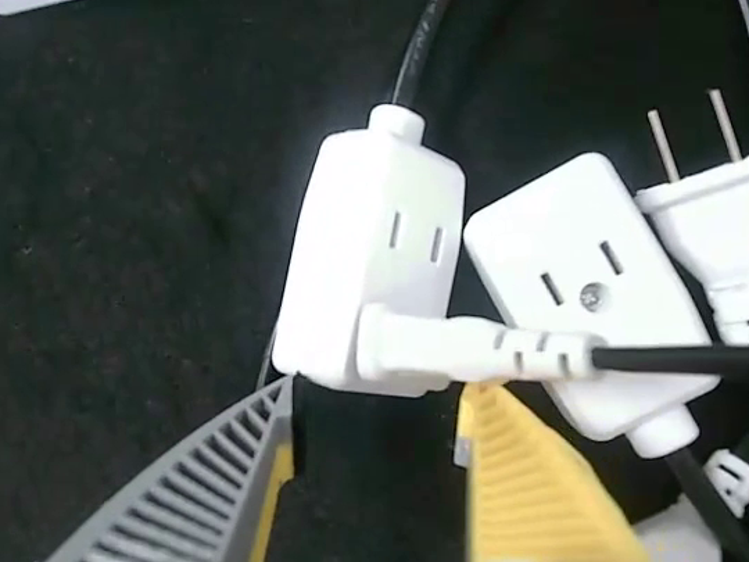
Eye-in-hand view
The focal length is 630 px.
Horizontally, relative to the flat plug at <459, 346>, is the loose two-prong plug at <716, 229> left or right in the picture?
Right.
Is the measured width of the flat plug at <459, 346> below 3 cm? Answer yes or no.
Yes.
Down or up: in the picture, where is the flat plug at <459, 346> compared with the loose two-prong plug at <716, 229>?
Down.
